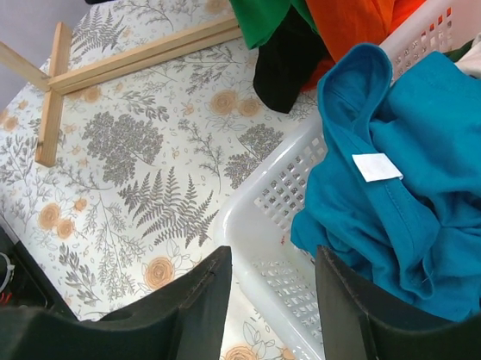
**Question:** To align with the stationary gripper, must the black cloth at (290, 56) move right?
**Answer:** no

**Question:** In the wrist camera's frame, what's the left/right, up/down and forward/back translation from the white basket at (272, 271) to the black cloth at (290, 56)?
**Answer:** right: 0.020 m / up: 0.240 m / forward: 0.103 m

